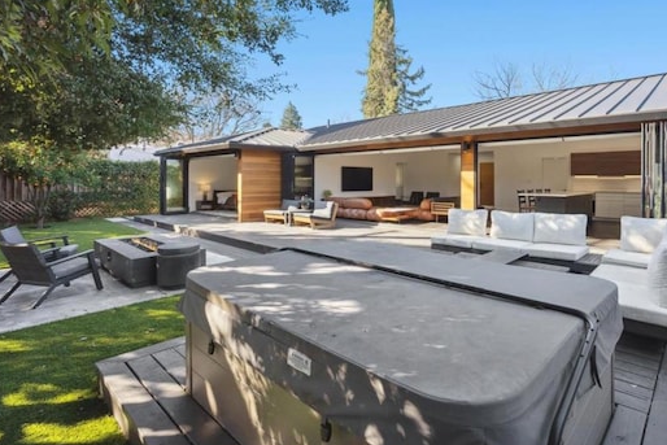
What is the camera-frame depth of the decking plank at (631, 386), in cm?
267.9
